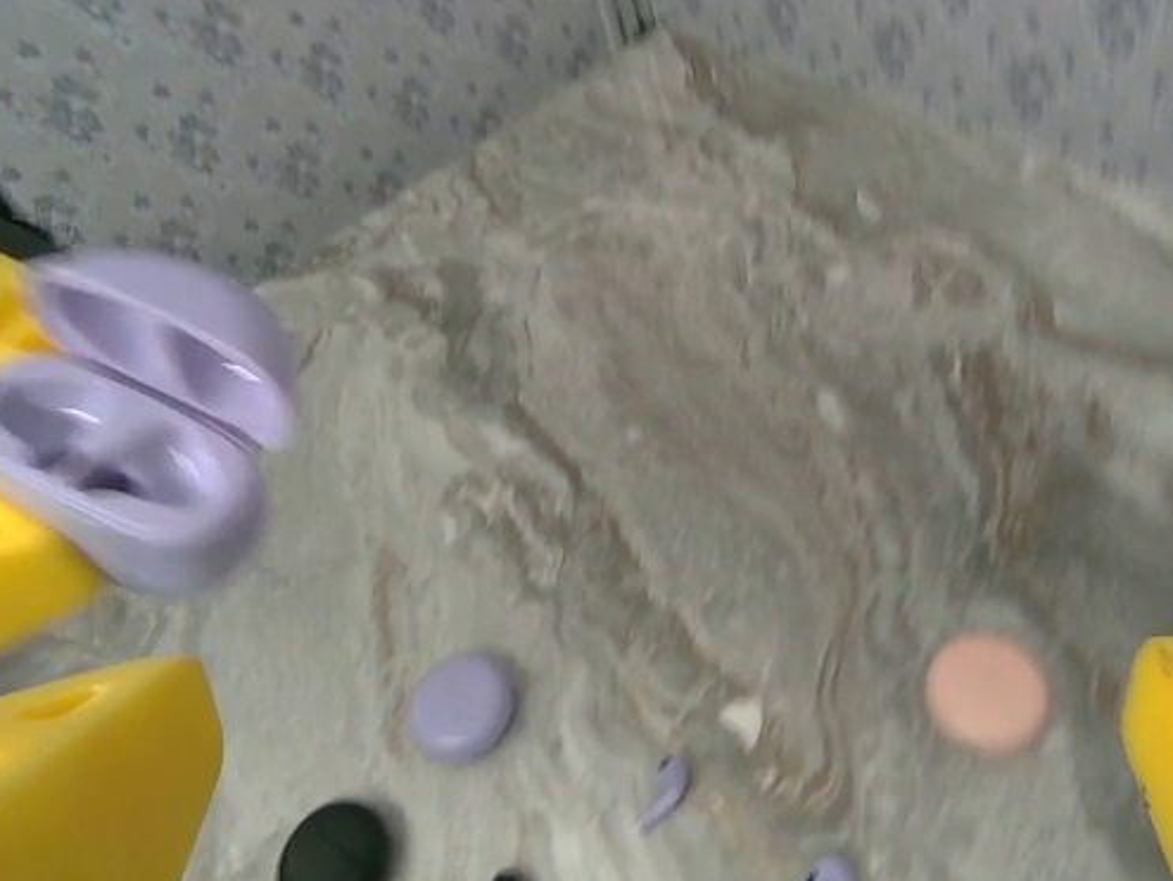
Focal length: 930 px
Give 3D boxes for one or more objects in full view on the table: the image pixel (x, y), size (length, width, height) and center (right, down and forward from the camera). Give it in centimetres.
- purple round disc: [464, 706]; [4.7, 4.5, 1.8]; [-5.6, 12.6, 45.4] cm

